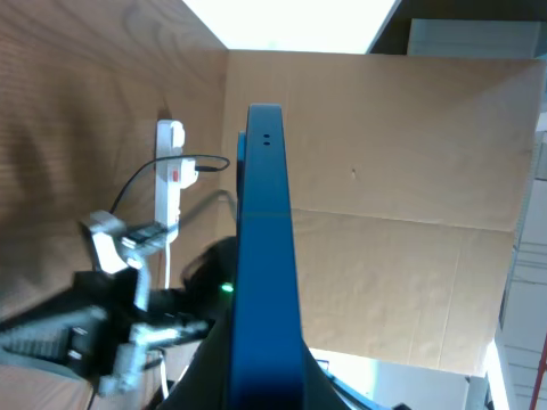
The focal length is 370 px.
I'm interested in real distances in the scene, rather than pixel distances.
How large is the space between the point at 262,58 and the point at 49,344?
0.887 meters

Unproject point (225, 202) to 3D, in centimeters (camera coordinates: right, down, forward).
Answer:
(-14.2, -0.9, 107.5)

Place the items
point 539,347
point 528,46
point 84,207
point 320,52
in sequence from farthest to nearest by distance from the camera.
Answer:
point 539,347 > point 528,46 > point 320,52 > point 84,207

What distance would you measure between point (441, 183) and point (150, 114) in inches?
29.52

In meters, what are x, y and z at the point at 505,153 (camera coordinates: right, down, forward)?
(0.578, -0.130, 0.944)

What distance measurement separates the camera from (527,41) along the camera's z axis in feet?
9.100

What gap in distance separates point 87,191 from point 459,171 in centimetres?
88.3

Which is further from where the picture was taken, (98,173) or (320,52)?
(320,52)

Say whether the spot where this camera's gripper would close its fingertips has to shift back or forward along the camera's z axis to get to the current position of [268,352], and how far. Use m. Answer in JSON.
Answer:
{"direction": "back", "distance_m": 0.031}

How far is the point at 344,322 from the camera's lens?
106.3cm

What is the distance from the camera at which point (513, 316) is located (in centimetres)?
331.1

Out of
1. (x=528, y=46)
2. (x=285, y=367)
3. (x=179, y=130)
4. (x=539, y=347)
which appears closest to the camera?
(x=285, y=367)

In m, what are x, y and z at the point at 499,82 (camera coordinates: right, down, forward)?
(0.548, -0.298, 0.916)

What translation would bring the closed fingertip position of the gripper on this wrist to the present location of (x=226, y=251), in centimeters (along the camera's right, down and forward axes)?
(-3.9, 0.9, 24.6)

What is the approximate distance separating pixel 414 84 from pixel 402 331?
0.664 m

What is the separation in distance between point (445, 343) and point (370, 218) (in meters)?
0.406

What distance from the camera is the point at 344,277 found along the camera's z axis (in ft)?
3.428

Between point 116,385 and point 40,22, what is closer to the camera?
point 116,385

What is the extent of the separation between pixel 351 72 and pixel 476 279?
63.9 cm

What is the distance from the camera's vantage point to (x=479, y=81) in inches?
36.31

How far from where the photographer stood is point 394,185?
39.01 inches

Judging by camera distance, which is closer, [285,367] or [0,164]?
[285,367]

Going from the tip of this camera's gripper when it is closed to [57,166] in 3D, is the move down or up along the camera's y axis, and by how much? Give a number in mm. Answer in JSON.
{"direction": "up", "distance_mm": 73}

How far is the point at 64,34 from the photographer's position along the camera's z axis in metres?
0.354

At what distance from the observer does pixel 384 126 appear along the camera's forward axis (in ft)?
3.191

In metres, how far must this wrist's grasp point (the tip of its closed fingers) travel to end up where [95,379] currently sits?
0.248

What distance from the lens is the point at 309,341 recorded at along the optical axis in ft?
3.572
